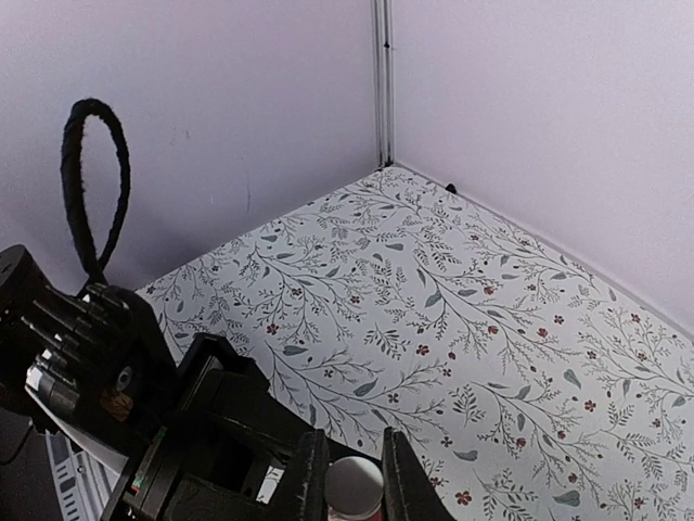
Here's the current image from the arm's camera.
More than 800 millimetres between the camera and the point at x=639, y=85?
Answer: No
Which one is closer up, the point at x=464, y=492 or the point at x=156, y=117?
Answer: point at x=464, y=492
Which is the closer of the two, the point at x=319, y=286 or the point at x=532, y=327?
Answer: point at x=532, y=327
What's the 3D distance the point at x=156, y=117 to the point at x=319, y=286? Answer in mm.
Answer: 387
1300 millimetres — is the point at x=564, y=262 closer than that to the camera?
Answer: Yes
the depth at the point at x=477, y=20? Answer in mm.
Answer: 516
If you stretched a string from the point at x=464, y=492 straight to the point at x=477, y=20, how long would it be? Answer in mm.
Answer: 687
